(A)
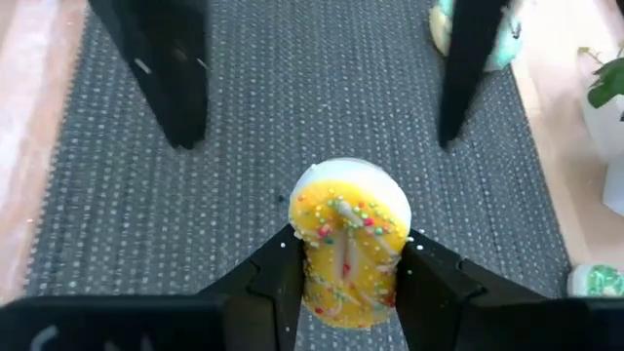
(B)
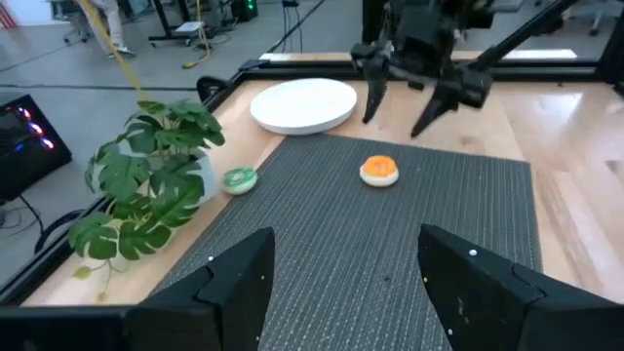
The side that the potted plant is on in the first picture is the right.
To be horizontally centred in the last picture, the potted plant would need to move right.
